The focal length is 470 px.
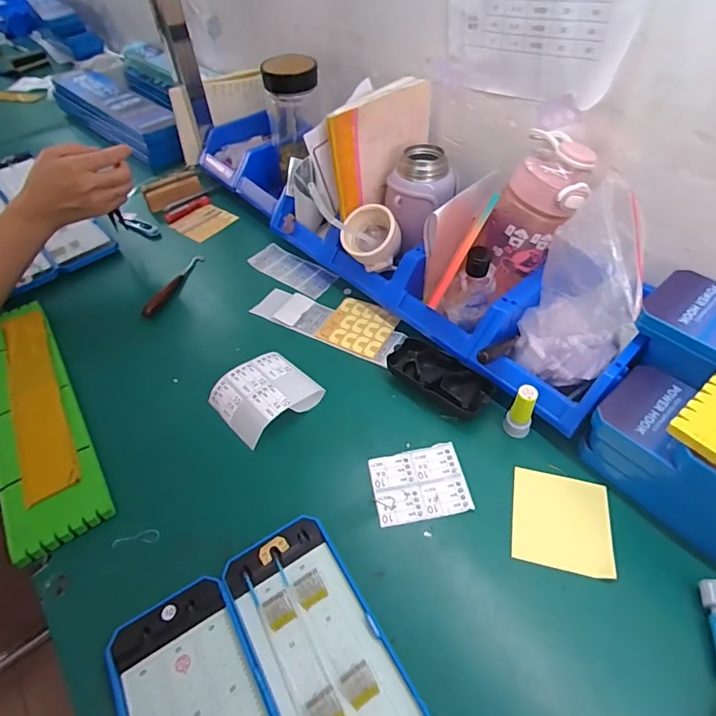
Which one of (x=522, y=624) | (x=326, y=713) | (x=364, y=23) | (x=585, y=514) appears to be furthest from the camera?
(x=364, y=23)

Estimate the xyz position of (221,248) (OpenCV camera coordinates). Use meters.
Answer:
(-0.206, -0.168, 0.709)

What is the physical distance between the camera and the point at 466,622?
1.236 feet

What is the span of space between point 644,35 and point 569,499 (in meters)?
0.401

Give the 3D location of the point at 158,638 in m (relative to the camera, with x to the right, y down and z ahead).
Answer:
(-0.151, 0.211, 0.373)

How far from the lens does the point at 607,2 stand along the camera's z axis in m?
0.383

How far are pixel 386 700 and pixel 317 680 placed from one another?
0.050 metres

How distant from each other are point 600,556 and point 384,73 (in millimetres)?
610

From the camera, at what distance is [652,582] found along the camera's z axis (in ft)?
1.262

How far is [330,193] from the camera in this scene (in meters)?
0.573

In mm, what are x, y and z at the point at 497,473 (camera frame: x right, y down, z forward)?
(130, 106, 451)

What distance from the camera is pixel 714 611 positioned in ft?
1.197

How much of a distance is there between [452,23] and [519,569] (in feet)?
1.795

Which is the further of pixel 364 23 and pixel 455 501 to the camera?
pixel 364 23

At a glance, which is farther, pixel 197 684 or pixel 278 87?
pixel 278 87

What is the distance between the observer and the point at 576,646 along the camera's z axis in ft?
1.200

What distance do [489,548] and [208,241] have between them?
22.68 inches

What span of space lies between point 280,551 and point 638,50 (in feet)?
1.701

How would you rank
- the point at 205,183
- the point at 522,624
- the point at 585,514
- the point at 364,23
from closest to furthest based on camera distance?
1. the point at 522,624
2. the point at 585,514
3. the point at 364,23
4. the point at 205,183

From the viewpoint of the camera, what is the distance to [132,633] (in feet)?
1.219

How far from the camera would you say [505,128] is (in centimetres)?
52.3

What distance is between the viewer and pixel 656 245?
472 millimetres

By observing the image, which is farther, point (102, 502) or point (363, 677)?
point (102, 502)
